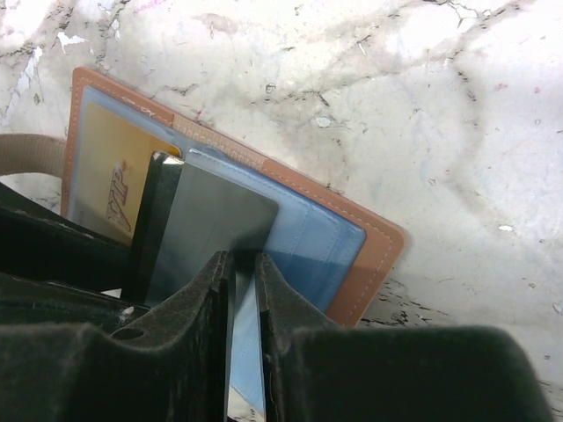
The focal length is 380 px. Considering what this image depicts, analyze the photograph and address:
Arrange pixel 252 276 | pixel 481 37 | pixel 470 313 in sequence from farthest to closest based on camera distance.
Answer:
pixel 252 276, pixel 470 313, pixel 481 37

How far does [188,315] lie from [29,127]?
0.587 ft

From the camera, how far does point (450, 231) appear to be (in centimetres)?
12.5

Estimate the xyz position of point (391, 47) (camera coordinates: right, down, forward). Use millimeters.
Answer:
(33, -50, 118)

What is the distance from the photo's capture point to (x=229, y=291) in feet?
0.41

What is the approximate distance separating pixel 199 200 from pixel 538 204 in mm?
113

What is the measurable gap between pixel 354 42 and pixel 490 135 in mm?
50

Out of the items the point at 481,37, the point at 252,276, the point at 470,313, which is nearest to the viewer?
the point at 481,37

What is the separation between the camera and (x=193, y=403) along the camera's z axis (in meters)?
0.06

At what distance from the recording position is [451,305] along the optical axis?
13.1 centimetres

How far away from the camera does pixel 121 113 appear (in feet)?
0.53

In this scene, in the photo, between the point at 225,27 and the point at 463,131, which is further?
the point at 225,27

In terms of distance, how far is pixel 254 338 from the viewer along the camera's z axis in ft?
0.52

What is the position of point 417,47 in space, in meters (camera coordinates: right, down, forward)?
(0.040, -0.049, 0.116)

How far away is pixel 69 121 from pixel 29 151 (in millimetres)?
28

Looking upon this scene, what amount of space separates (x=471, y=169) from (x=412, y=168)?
17 mm

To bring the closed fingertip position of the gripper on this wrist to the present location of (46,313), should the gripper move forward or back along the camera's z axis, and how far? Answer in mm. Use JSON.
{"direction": "back", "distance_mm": 31}

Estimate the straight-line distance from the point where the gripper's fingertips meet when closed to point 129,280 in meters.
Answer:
0.06

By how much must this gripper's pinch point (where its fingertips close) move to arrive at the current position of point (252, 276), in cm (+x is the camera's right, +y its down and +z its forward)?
(0.3, 0.6, 0.1)

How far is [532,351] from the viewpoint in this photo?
12.4 centimetres

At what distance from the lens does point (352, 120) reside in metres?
0.13

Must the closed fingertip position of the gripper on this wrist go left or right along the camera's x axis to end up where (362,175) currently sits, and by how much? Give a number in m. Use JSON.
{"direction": "right", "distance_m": 0.042}

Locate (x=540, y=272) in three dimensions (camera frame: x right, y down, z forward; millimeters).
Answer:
(77, 19, 118)

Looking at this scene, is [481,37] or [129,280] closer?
[481,37]

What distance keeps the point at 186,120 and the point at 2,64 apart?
0.13 m

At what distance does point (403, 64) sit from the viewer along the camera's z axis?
0.12 m

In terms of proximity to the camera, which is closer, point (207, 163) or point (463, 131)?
point (463, 131)
